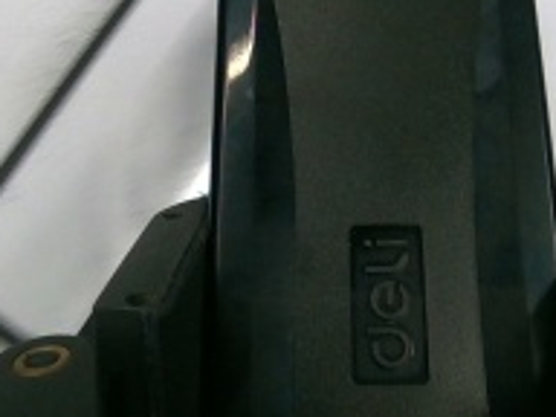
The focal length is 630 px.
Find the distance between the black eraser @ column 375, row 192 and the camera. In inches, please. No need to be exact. 3 in
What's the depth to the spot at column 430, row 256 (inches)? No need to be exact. 3 in
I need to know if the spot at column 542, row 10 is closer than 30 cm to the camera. Yes
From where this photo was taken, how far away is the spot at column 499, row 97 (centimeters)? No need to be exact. 8 cm
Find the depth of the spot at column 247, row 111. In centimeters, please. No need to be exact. 8 cm
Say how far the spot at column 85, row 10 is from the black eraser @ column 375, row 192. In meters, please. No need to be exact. 0.09 m
